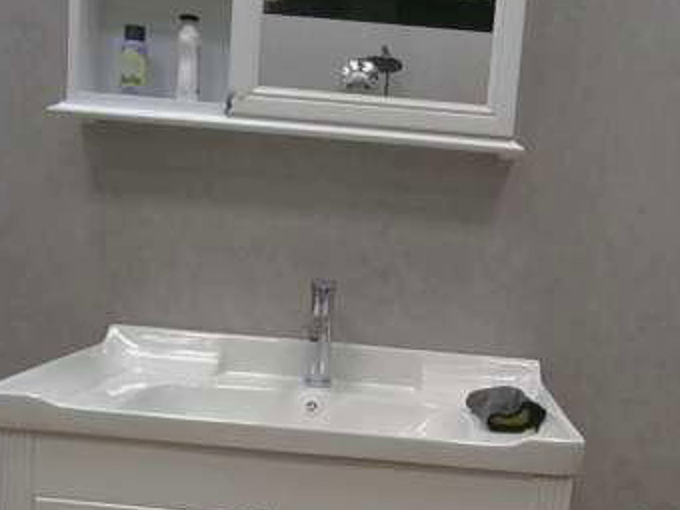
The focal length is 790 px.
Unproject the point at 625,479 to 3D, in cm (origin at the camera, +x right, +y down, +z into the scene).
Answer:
(53.5, 41.9, 139.1)

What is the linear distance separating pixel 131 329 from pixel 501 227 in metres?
0.698

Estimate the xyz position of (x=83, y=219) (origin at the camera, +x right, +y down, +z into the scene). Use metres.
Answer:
(-0.464, -0.061, 1.483)

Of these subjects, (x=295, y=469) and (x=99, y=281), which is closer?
(x=295, y=469)

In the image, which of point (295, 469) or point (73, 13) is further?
point (73, 13)

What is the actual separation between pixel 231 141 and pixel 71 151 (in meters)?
0.290

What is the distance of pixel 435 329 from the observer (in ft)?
4.664

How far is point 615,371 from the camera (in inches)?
54.60

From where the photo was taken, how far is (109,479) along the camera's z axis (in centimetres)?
102.5

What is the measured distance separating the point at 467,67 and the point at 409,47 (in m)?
0.101

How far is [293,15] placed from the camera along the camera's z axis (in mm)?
1345

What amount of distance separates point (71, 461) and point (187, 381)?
349mm

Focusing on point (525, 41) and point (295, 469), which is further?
point (525, 41)

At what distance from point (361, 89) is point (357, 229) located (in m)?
0.245

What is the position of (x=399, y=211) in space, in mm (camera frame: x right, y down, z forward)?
(107, -77, 1421)

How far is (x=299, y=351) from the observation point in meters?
1.426

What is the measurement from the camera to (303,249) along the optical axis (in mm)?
1442

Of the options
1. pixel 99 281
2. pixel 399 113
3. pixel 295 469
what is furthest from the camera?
pixel 99 281

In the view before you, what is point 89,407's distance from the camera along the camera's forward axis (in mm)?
1021

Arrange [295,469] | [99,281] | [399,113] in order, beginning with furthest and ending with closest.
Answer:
[99,281] → [399,113] → [295,469]

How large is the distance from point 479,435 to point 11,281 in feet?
3.016

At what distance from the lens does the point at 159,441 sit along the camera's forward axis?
1009 mm

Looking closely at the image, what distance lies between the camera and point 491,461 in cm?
96.2
